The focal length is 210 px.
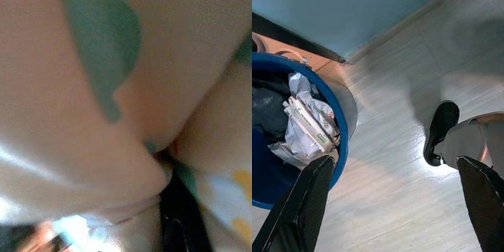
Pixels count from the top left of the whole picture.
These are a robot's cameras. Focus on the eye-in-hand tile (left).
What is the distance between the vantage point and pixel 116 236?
0.227 feet

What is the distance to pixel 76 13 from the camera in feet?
0.211

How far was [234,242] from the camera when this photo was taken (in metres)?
0.067

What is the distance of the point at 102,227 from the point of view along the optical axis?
73 millimetres

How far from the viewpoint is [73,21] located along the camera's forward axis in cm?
6.8

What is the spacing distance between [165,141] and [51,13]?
0.164 ft

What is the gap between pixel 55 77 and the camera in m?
0.065

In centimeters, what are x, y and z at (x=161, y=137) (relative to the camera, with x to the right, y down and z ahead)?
(1.1, 0.4, 6.8)

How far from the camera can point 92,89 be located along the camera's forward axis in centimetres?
7.4

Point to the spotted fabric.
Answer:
(114, 104)

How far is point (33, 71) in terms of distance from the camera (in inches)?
2.43

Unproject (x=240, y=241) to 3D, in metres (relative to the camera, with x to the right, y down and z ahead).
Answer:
(0.036, 0.036, 0.067)
